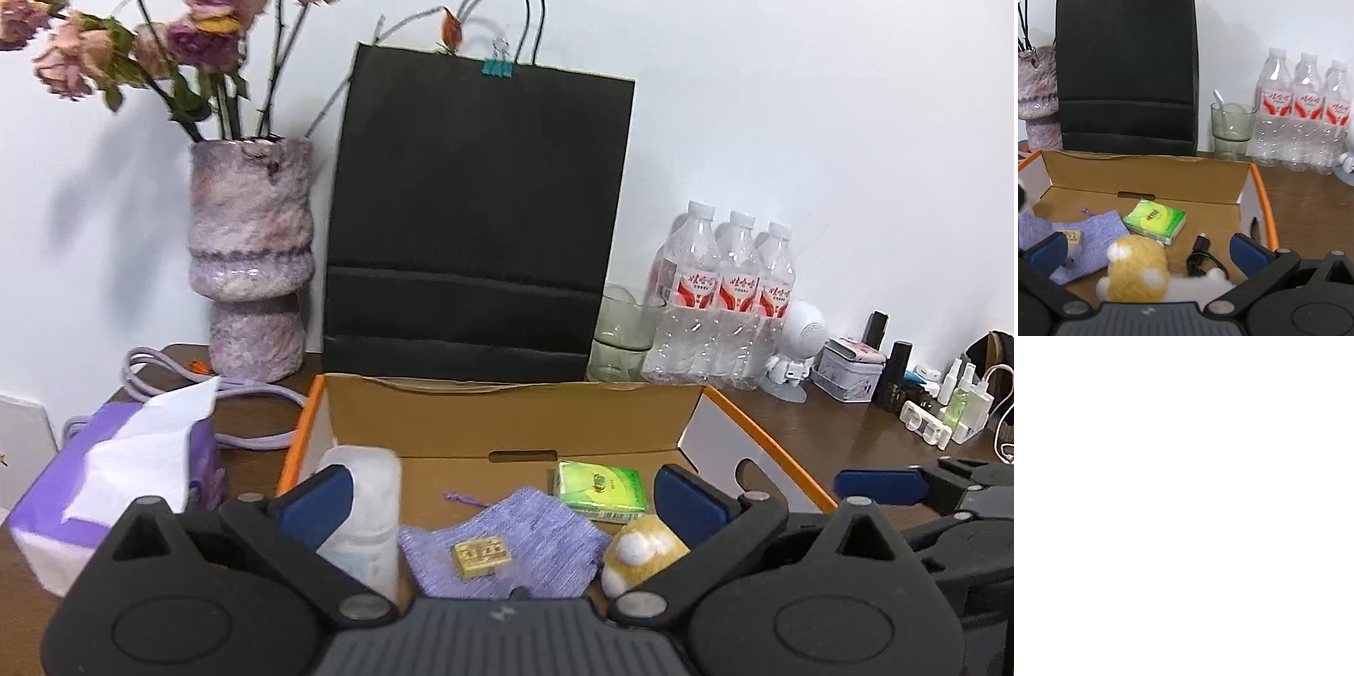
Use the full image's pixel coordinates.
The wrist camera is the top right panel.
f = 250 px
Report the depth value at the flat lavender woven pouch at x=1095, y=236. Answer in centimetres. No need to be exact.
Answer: About 27 cm.
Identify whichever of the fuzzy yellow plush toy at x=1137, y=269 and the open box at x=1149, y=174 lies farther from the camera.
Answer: The open box.
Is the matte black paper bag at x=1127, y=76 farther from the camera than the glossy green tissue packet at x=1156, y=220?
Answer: Yes.
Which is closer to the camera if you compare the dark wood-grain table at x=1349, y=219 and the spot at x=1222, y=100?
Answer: The dark wood-grain table at x=1349, y=219.
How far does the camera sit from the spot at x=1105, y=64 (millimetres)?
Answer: About 371 mm.
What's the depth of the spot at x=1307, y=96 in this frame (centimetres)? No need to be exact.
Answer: About 39 cm.
